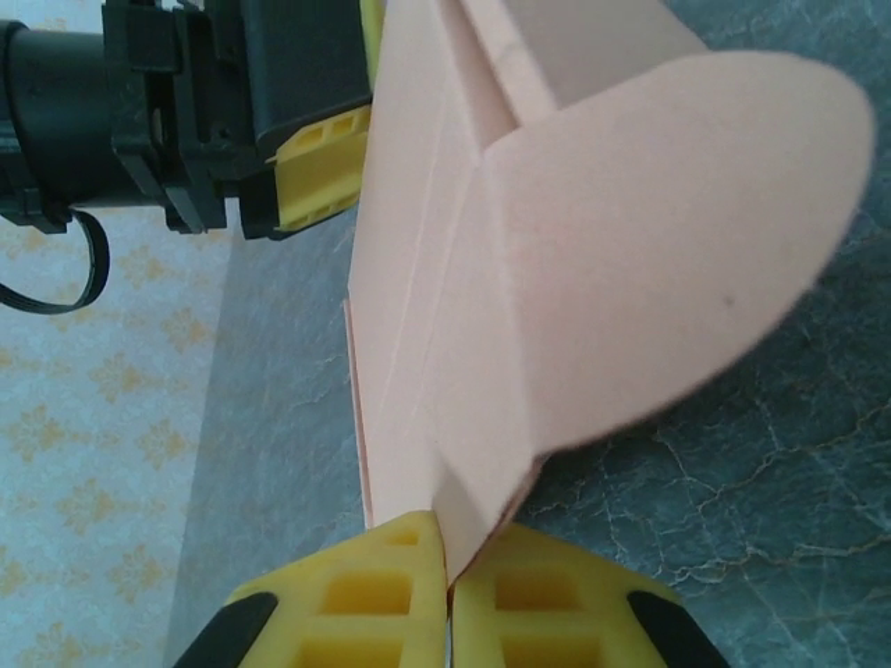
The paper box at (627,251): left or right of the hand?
Right
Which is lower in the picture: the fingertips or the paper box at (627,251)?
The fingertips
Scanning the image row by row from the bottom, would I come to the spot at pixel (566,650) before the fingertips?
Yes
